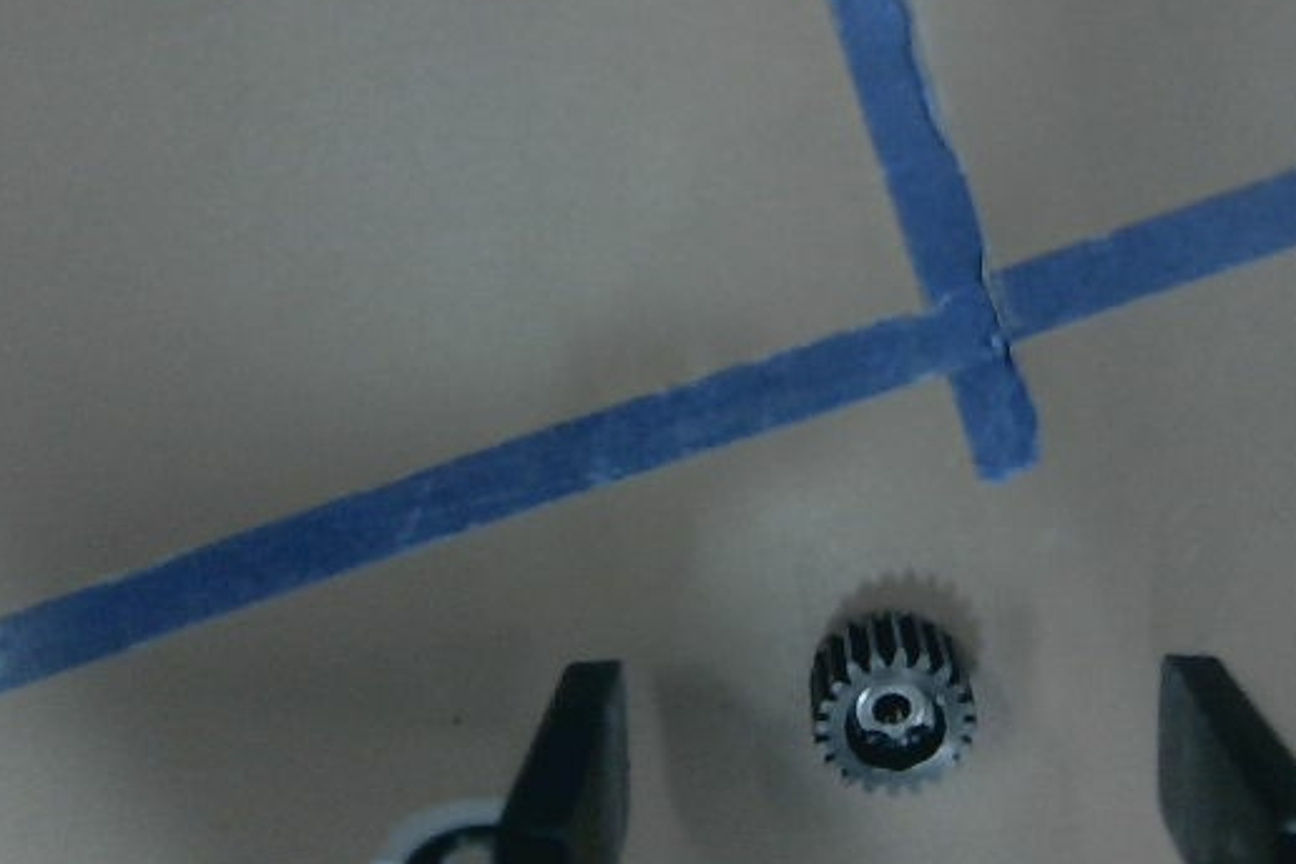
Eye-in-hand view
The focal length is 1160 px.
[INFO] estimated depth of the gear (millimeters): 160
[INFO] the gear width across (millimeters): 22
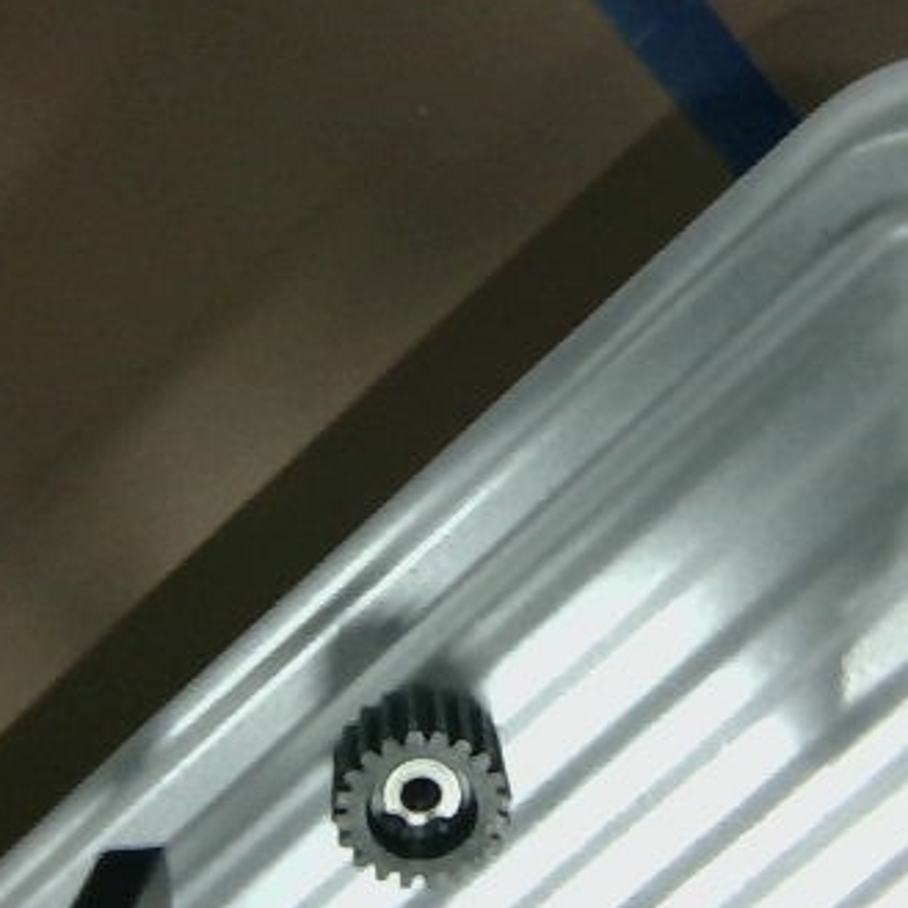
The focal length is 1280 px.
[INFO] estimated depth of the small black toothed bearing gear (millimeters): 155
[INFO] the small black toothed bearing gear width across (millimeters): 20
